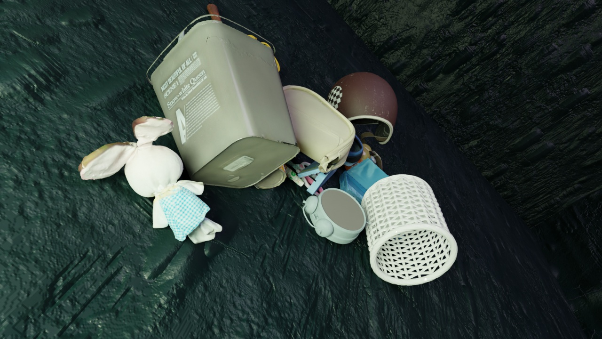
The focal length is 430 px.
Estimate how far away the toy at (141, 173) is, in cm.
60.4
